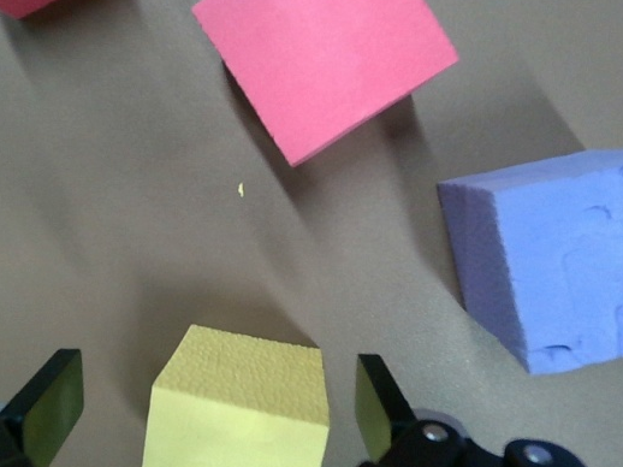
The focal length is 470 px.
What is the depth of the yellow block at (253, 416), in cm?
15.4
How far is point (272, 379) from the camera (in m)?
0.174
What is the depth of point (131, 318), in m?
0.217
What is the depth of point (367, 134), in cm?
20.0
